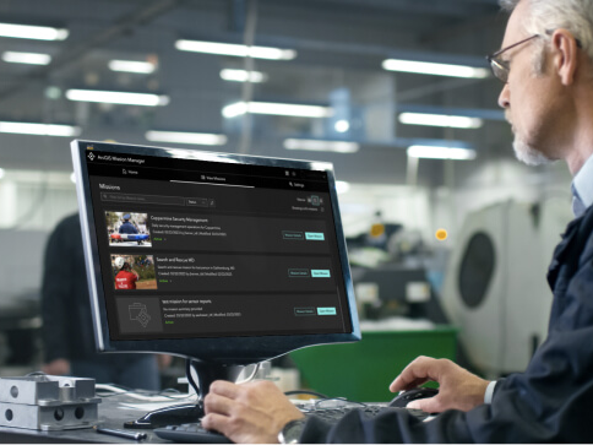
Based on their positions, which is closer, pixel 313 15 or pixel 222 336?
pixel 222 336

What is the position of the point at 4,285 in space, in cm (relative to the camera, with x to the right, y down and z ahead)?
(-213, 45, 616)

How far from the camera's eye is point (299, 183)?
1.54 meters

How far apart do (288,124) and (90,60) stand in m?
1.77

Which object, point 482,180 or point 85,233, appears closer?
point 85,233

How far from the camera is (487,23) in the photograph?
433 inches

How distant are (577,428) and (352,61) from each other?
756cm

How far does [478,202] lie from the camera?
29.6 ft

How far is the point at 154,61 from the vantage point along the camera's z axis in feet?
23.8

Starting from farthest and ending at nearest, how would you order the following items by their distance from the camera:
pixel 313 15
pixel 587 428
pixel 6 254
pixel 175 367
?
pixel 313 15
pixel 6 254
pixel 175 367
pixel 587 428

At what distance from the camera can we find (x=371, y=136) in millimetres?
8000

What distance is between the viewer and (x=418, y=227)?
8.31 metres

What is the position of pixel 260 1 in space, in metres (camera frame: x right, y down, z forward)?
(-0.44, -2.71, 10.33)

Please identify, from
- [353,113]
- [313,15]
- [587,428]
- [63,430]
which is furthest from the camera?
[313,15]

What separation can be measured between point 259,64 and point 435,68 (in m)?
2.12

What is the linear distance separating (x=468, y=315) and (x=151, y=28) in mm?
3721

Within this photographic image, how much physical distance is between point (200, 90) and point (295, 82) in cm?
101

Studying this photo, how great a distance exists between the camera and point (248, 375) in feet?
4.82

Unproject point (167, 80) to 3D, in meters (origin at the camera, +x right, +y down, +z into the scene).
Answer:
(-1.11, -1.22, 7.22)

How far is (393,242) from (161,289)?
204 inches

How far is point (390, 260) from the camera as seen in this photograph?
6.18 metres

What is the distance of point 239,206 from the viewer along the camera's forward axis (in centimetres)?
146
